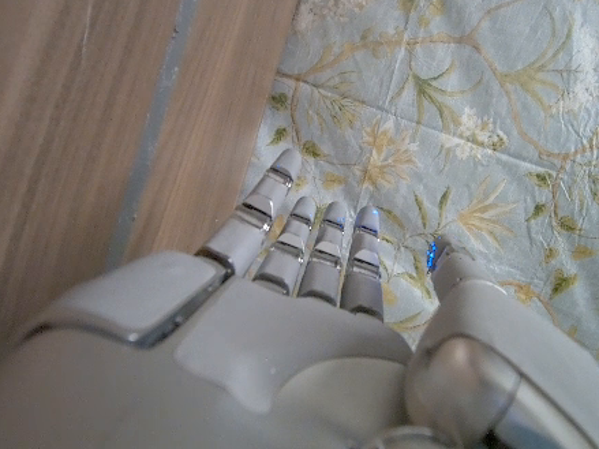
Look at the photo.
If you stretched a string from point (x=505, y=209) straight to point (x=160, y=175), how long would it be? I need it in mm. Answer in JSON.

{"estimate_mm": 485}

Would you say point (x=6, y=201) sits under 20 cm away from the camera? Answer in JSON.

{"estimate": true}

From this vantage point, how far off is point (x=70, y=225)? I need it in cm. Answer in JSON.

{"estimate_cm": 17.7}

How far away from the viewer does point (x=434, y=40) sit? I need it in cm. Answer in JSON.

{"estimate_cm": 43.3}

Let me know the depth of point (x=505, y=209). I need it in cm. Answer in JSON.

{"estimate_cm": 45.1}

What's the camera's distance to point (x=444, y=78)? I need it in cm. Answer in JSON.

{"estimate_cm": 43.6}

